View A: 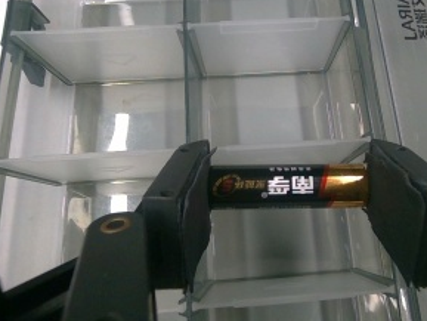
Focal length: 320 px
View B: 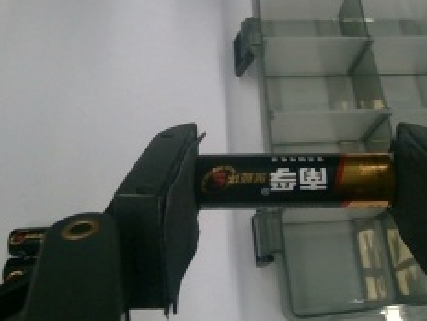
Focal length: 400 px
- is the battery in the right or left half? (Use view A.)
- Right
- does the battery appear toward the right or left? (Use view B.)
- Right
